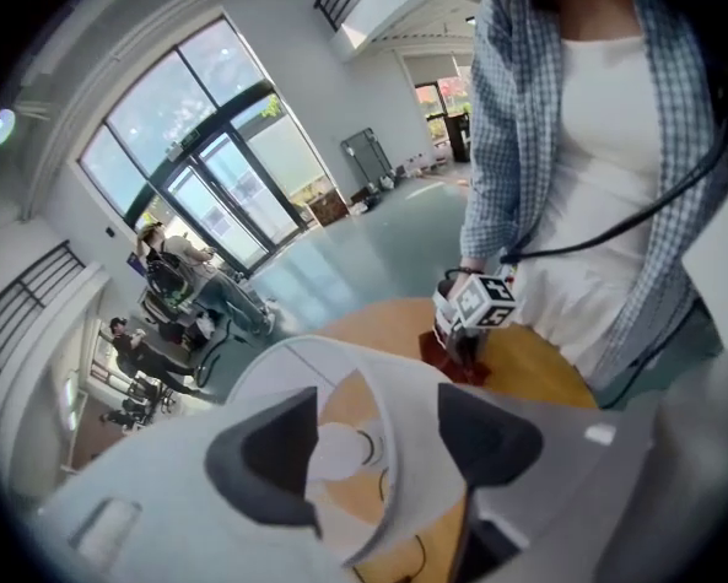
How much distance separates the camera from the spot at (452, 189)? 204 cm
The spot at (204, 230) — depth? 250 cm
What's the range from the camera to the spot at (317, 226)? 312 cm
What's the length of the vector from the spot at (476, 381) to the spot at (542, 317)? 19 cm
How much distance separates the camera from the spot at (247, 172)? 239 cm
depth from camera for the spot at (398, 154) 264 cm
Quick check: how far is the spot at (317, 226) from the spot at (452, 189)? 221 cm
